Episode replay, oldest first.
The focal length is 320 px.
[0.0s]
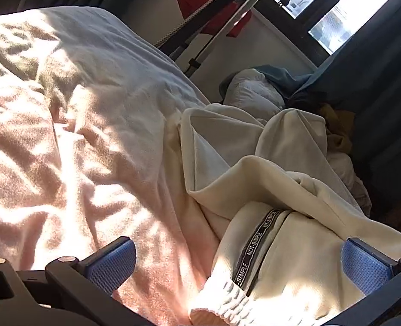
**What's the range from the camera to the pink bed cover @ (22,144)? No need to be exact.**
24 centimetres

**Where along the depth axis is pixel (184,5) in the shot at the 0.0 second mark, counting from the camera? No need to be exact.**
129 centimetres

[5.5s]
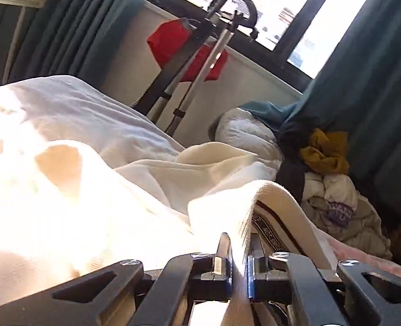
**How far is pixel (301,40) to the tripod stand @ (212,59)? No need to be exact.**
64 centimetres

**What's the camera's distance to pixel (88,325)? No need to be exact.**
7 centimetres

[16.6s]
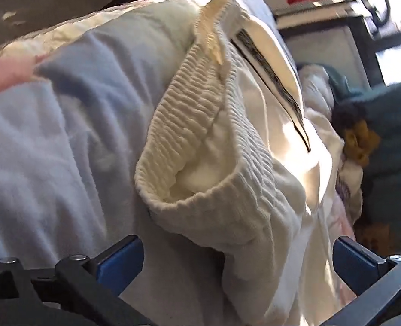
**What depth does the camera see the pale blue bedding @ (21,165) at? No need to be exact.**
12 centimetres

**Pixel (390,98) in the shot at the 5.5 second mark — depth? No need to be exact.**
143 centimetres

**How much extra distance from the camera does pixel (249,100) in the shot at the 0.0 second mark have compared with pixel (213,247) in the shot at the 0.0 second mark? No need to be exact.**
79 centimetres

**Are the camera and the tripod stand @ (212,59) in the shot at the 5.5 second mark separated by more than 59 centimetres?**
yes

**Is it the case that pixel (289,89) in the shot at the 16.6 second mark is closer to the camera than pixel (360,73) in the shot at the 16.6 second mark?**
yes

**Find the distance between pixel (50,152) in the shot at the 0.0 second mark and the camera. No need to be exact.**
26 centimetres

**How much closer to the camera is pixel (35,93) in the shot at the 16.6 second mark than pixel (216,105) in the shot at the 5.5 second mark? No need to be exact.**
143 centimetres

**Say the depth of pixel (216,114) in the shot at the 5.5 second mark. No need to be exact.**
159 centimetres

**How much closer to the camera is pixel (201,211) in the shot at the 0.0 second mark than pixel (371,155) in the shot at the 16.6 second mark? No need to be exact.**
137 centimetres

